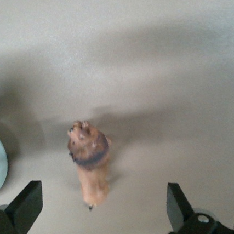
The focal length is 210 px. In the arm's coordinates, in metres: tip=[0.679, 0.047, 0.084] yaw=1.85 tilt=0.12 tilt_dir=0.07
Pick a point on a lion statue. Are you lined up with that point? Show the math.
Lion statue: pixel (88, 168)
Going straight down, the gripper lands at: (109, 168)
Error right in the image ≈ -0.016 m
Error up in the image ≈ 0.013 m
Image right, in the arm's axes = (cos(yaw), sin(yaw)) = (cos(1.85), sin(1.85)) = (-0.276, 0.961)
Image up, in the arm's axes = (-sin(yaw), cos(yaw)) = (-0.961, -0.276)
Move = error right * image right + error up * image up = -0.016 * (-0.276, 0.961) + 0.013 * (-0.961, -0.276) = (-0.008, -0.019) m
Goal = tip + move = (0.679, 0.047) + (-0.008, -0.019) = (0.671, 0.028) m
Distance to move = sqrt((-0.008)^2 + (-0.019)^2) = 0.021 m
Lined up (within 0.02 m)? 0.021 >= 0.02, so no
